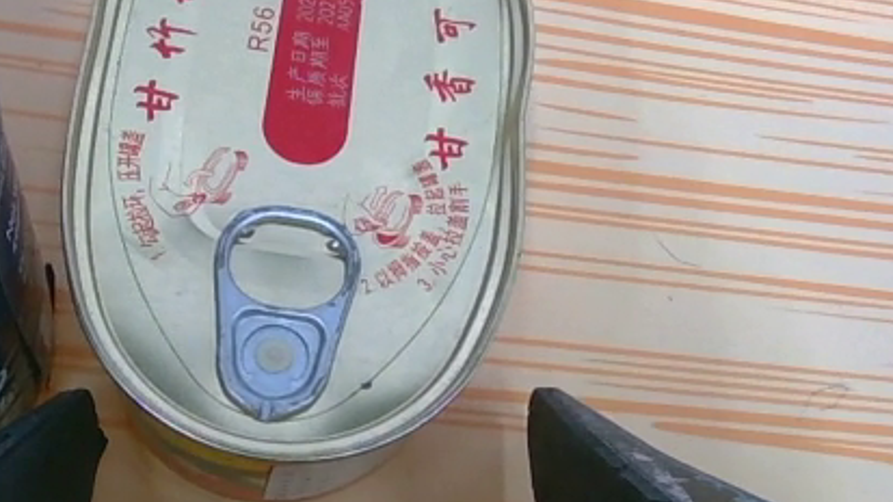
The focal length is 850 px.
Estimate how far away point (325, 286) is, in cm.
12.4
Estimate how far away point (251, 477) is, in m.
0.13
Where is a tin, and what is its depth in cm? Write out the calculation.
Pixel: (297, 169)
Edge pixels: (72, 124), (521, 149)
Size in the image = sqrt((521 - 72)^2 + (149 - 124)^2) = 450 px
Real size: about 7.2 cm
Depth = focal length * real size / size in the image = 850 * 7.2 / 450 = 13.6 cm
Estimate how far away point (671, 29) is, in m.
0.20
